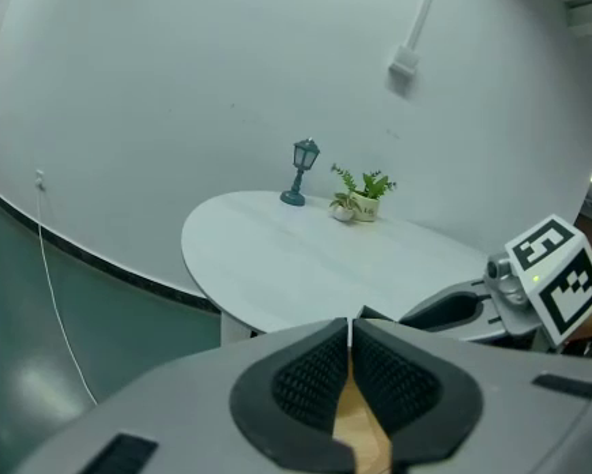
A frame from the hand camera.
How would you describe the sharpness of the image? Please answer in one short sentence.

The image is somewhat soft and lacks fine detail.

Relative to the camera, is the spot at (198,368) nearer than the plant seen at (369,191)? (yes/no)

yes

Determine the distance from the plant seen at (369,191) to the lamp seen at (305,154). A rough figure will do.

about 10 inches

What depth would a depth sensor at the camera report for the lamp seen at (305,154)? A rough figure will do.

about 21 inches

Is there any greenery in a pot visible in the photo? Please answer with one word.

Yes

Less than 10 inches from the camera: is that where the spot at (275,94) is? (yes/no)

no

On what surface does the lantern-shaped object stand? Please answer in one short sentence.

It stands on a white table with a rounded edge.

